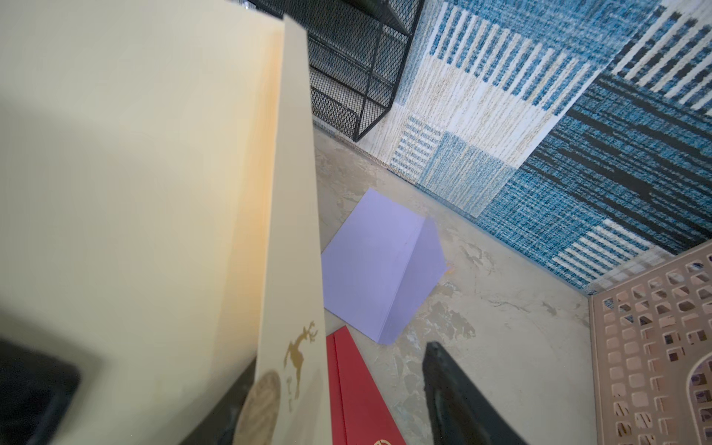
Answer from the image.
Check: pixel (409, 417) nearer than 140 millimetres to camera? Answer: no
Give the depth of pixel (573, 307) relative to the camera. Answer in mm. A rough figure will do. Spell it out. Answer: three hundred ninety-nine millimetres
Under 520 millimetres from the camera, pixel (444, 245)? Answer: yes
